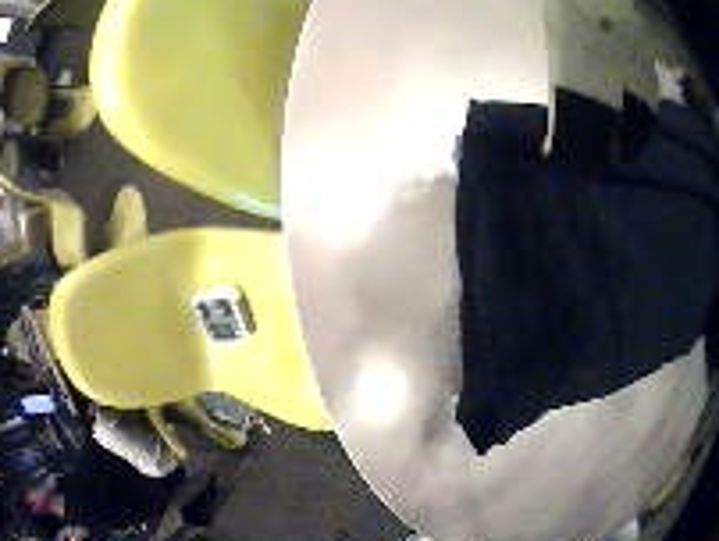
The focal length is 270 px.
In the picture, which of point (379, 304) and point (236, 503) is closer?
point (379, 304)

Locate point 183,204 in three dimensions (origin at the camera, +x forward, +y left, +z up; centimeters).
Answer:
(115.7, 89.8, 35.7)

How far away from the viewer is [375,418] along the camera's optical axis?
235 millimetres

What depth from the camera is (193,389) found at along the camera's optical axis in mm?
616

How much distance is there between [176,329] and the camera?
0.59 m

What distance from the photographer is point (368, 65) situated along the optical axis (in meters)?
0.18

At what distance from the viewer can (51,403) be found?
0.62 metres

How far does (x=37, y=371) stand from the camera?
65.9 cm

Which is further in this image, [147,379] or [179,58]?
[147,379]

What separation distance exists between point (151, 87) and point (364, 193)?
268 mm

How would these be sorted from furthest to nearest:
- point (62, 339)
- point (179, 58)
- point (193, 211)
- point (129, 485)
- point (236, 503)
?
1. point (236, 503)
2. point (193, 211)
3. point (129, 485)
4. point (62, 339)
5. point (179, 58)

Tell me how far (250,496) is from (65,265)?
6.196ft

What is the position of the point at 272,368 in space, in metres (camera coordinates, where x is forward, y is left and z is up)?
(0.631, 0.211, -0.254)

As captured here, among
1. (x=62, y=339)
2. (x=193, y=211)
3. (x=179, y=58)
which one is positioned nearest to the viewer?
(x=179, y=58)

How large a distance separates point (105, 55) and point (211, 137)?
0.17m

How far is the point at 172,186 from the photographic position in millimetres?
1153

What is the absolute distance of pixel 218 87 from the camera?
26.5 cm

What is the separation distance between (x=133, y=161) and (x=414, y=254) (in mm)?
1839

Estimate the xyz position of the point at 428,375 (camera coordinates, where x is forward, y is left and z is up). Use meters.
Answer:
(0.218, -0.060, -0.085)

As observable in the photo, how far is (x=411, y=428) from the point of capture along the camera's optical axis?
0.23m

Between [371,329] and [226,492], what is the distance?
62.22 inches

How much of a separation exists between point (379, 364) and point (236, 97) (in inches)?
14.32

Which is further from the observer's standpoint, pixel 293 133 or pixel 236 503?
pixel 236 503
